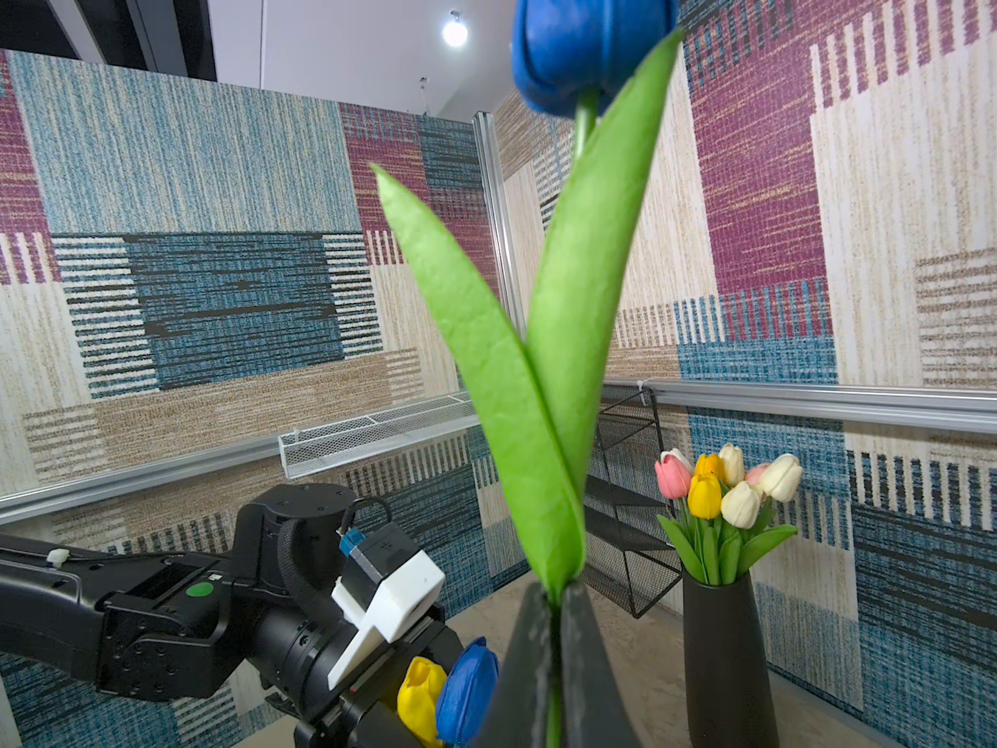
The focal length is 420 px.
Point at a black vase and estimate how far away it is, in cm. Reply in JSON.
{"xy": [729, 697], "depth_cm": 45.2}
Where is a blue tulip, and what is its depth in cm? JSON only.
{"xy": [579, 42], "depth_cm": 8.1}
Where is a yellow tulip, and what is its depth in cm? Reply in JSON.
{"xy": [704, 500], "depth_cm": 43.1}
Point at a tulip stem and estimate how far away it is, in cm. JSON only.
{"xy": [591, 100], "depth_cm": 8.7}
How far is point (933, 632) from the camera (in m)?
0.46
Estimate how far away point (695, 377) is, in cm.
63.3
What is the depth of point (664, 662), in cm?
63.4
